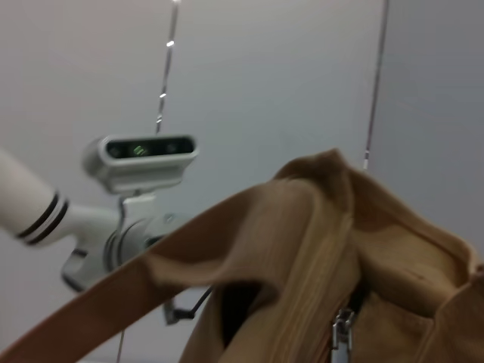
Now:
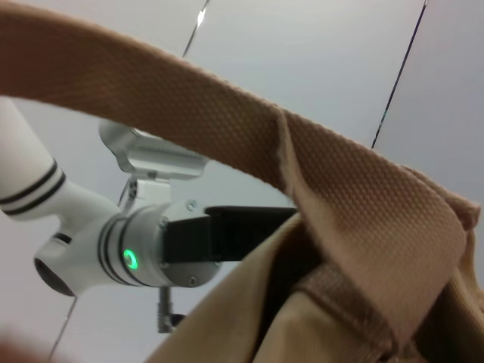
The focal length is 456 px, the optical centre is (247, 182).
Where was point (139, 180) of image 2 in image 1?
[126, 200]
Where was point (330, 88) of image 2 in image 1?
[318, 49]
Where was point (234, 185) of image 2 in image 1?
[246, 167]
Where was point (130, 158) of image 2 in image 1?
[114, 184]
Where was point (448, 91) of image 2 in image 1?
[435, 22]
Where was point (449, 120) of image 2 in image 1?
[442, 51]
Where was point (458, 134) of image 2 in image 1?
[454, 63]
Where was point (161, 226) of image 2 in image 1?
[145, 240]
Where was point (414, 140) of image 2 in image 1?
[413, 79]
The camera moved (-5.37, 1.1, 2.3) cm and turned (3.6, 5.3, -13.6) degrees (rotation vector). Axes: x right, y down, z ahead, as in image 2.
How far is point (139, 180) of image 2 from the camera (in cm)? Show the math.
In image 1: (126, 200)
Lens distortion: small
Corrected for the turn = (126, 200) rotated by (-3.6, -5.3, 13.6) degrees = (75, 194)
Disparity in x = 75 - 139 = -64 px
Pixels from centre = 75 - 247 = -172 px
Depth = (focal length * move right - pixels from centre * move ahead) / disparity = (456 * (-5.37) - (-172) * 2.3) / (-64) = (-2448.72 - (-395.6)) / (-64) = -2053.12 / (-64) = 32.1 cm
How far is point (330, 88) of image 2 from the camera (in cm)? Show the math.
In image 1: (318, 49)
Lens distortion: small
Corrected for the turn = (318, 49) rotated by (-3.6, -5.3, 13.6) degrees = (300, 96)
Disparity in x = 300 - 330 = -30 px
Pixels from centre = 300 - 247 = 53 px
Depth = (focal length * move right - pixels from centre * move ahead) / disparity = (456 * (-5.37) - 53 * 2.3) / (-30) = (-2448.72 - 121.9) / (-30) = -2570.62 / (-30) = 85.7 cm
